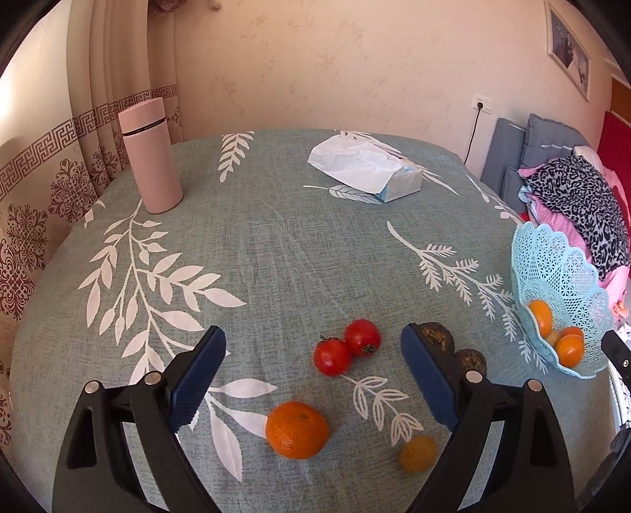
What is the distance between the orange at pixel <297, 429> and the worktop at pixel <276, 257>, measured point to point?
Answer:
roughly 0.167 m
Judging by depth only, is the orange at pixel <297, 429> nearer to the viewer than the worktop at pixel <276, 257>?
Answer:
yep
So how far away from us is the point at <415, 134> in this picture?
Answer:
The camera is 1.026 m from the point at <415, 134>.
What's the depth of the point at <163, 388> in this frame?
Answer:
Depth: 0.063 m.
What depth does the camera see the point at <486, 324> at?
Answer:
Maybe 0.193 m.
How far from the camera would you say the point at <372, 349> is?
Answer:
The depth is 0.162 m.
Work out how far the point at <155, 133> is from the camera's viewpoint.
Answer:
That's 0.225 m.
